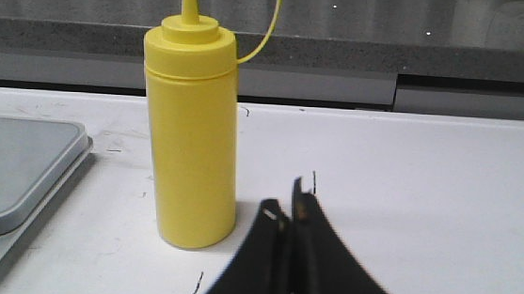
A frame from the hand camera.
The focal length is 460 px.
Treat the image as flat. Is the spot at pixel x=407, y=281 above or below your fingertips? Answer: below
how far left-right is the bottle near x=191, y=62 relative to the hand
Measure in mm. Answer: 61 millimetres to the left
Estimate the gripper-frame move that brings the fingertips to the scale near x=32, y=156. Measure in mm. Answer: 218 millimetres to the left, 110 millimetres down and 260 millimetres forward
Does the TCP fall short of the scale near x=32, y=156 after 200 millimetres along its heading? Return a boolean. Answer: true
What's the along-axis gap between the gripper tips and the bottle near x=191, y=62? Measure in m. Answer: about 0.186 metres
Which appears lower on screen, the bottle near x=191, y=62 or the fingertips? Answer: the fingertips
